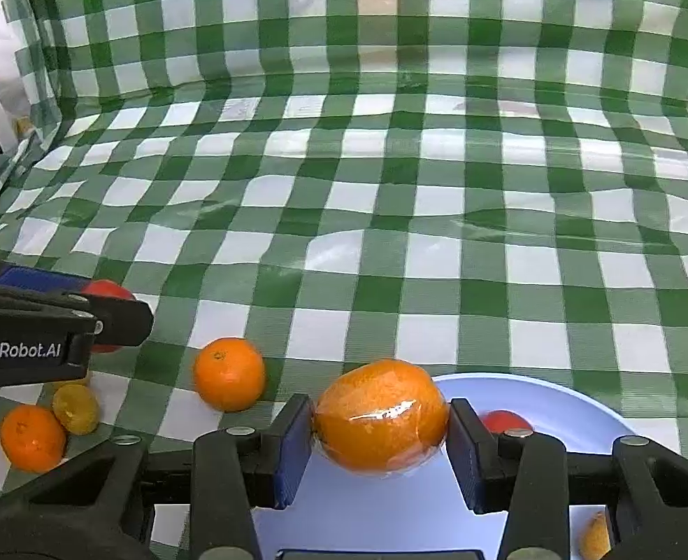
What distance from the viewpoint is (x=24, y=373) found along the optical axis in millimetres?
117

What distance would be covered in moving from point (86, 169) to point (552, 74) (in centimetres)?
43.0

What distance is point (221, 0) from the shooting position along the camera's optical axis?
421 millimetres

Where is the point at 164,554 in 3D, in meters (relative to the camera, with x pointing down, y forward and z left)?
(0.126, 0.209, 0.085)

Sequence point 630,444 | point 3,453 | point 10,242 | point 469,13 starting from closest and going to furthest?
point 630,444 < point 3,453 < point 10,242 < point 469,13

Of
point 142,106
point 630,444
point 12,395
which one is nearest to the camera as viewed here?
point 630,444

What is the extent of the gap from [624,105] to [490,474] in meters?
0.43

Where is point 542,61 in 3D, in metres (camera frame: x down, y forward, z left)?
(-0.195, 0.411, -0.173)

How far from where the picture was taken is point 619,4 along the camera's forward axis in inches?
14.02

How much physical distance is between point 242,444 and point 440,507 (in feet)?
0.51

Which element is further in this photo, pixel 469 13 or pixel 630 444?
pixel 469 13

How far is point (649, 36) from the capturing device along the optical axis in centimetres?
36.7

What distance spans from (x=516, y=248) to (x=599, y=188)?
93mm

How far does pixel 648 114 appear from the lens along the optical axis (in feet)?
1.30

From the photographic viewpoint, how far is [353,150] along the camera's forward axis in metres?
0.40

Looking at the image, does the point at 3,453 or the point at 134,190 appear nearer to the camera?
the point at 3,453

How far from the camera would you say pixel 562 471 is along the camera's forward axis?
7.9 centimetres

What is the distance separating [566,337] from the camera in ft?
0.89

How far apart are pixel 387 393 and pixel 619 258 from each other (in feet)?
0.79

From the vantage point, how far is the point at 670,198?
1.079 feet

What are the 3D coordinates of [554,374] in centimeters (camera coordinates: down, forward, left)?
(5.0, 25.8, -11.1)

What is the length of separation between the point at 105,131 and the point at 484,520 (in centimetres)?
47.4

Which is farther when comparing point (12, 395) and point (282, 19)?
point (282, 19)
